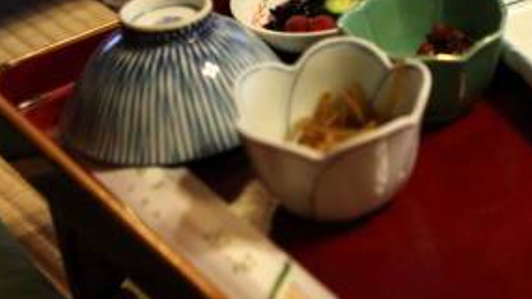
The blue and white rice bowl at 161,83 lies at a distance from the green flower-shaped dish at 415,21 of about 6.3 inches.
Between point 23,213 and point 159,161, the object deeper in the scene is point 23,213.
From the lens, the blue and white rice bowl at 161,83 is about 36.7 inches away.
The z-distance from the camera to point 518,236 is 35.5 inches.
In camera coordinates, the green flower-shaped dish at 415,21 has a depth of 40.5 inches.
